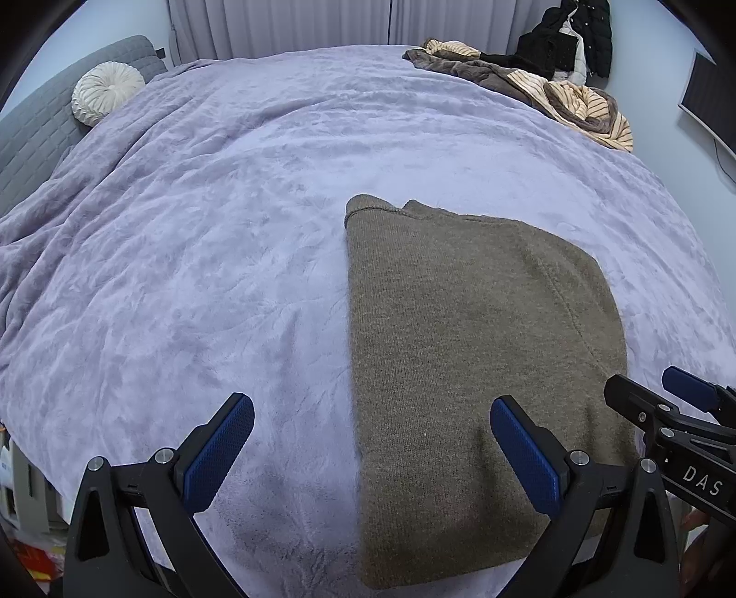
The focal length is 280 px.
Depth check: is the olive-brown knit sweater at x=474, y=349 in front of the lilac bed cover at x=207, y=257 from the camera's point of view? True or false?
True.
Which is closer: the surface at x=389, y=358, the surface at x=241, y=284? Reply in plain English.
Out of the surface at x=389, y=358 and the surface at x=241, y=284, closest to the camera is the surface at x=389, y=358.
The surface at x=468, y=195 or the surface at x=523, y=354: which one is nearer the camera? Reply in plain English.
From the camera's viewpoint, the closer of the surface at x=468, y=195 and the surface at x=523, y=354 is the surface at x=523, y=354.
From the camera, how far is the surface at x=419, y=406? (Unit: mm) Reply in plain English.
Judging by eye, the surface at x=419, y=406 is 138 mm from the camera.
How far back from the lens is the surface at x=331, y=125? (Unit: mm) Reply in plain English.
Along the camera's viewing axis, the surface at x=331, y=125 is 391 mm out.
Check: the surface at x=488, y=232 nearer than 300 mm to camera? True or false?
True.
How far does the surface at x=488, y=232 sit from the olive-brown knit sweater at x=474, y=349? (Unit: mm) Reply in plain English.
The Euclidean distance from the olive-brown knit sweater at x=474, y=349 to the surface at x=488, y=232 measures 123 mm.
